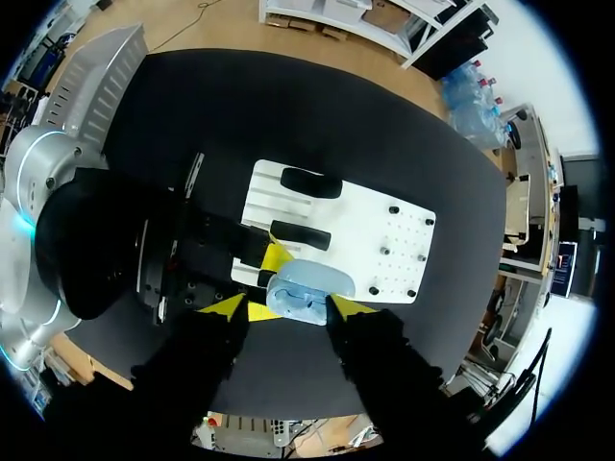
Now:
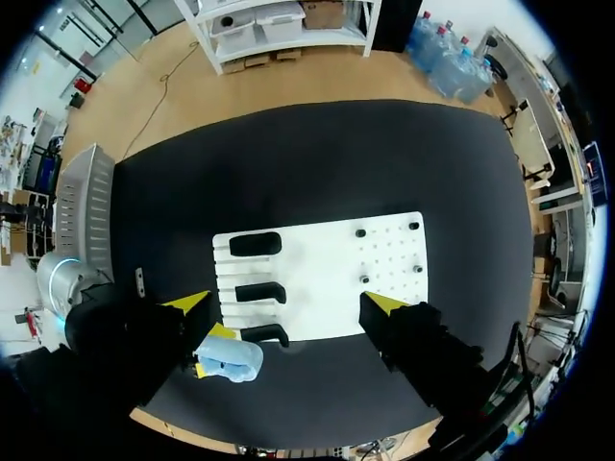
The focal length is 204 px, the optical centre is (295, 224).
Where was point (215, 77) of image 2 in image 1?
[255, 23]
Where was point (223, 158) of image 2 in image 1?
[290, 91]
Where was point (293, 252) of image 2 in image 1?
[336, 203]
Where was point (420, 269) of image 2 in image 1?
[423, 259]
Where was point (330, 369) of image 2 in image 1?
[324, 332]
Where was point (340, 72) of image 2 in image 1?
[374, 69]
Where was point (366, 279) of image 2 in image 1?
[387, 251]
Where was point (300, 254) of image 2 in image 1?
[341, 208]
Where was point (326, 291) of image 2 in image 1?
[351, 251]
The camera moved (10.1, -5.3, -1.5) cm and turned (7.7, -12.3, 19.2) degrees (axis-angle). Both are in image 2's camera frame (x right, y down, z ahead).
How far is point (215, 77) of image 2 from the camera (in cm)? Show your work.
In image 1: (255, 23)
Lens distortion: too large to triangulate
Depth by eye ≈ 117.8 cm
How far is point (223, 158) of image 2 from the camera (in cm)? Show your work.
In image 1: (290, 91)
Lens distortion: too large to triangulate
Depth by eye ≈ 28.4 cm
